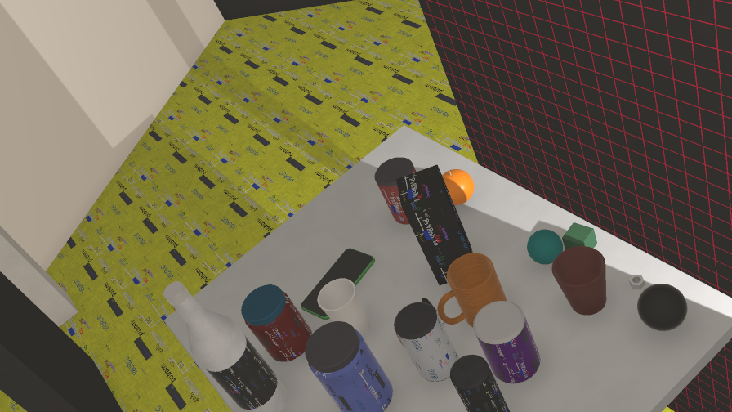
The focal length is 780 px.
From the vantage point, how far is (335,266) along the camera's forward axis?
1.436m

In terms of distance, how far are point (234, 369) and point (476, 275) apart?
40.4 centimetres

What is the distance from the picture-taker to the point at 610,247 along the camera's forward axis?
1.249m

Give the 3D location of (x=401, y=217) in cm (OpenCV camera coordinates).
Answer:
(6.6, 2.0, 144.0)

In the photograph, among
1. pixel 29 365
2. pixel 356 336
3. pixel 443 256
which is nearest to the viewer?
pixel 356 336

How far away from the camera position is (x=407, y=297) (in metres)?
1.332

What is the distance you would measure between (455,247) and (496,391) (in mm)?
289

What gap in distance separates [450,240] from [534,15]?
0.402m

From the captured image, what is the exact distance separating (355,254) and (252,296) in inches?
9.06

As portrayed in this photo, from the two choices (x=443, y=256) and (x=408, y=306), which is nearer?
(x=408, y=306)

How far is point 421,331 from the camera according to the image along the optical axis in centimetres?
111.3

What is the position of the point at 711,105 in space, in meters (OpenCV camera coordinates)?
(0.489, -0.143, 1.105)

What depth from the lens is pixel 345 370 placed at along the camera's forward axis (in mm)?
1100

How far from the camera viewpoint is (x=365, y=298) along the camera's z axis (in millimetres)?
1365

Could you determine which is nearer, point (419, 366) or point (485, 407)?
point (485, 407)

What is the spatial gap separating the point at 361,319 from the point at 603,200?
1.845 ft

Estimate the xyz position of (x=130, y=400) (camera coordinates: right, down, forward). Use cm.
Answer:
(-79.4, 65.6, 262.8)

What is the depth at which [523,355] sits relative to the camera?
109.7 cm

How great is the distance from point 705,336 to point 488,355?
0.983 ft

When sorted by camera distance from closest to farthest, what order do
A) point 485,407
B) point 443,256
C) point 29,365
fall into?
point 485,407 → point 443,256 → point 29,365

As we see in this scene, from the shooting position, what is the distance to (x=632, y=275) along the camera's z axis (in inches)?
46.62

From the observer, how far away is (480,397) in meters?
1.024
